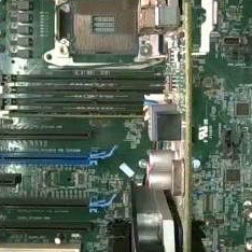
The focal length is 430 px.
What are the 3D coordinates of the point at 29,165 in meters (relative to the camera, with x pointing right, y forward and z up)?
(-0.084, 0.374, -0.034)

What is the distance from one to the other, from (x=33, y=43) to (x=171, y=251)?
0.938ft

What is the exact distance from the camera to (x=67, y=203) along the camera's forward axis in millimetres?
375

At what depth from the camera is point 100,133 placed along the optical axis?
1.219ft

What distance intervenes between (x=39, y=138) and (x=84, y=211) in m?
0.076

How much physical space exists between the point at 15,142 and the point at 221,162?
0.181m

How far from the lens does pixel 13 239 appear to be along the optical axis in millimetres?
380

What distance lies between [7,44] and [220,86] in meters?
0.189

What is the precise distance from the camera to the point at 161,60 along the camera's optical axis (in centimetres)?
36.6

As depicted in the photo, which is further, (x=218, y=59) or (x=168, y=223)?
(x=218, y=59)

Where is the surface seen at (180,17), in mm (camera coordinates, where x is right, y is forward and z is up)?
(16, 125, 32)

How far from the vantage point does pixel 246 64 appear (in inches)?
14.43

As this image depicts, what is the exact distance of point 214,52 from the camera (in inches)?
14.41

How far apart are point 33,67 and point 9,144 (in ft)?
0.232

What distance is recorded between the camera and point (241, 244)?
37.8 centimetres

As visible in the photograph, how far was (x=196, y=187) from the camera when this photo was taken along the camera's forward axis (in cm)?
37.5

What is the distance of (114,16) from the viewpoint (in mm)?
363

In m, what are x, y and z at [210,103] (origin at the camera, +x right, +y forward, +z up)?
(0.074, 0.370, 0.019)

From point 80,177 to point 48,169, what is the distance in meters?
0.028

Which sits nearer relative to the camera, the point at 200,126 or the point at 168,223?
the point at 168,223
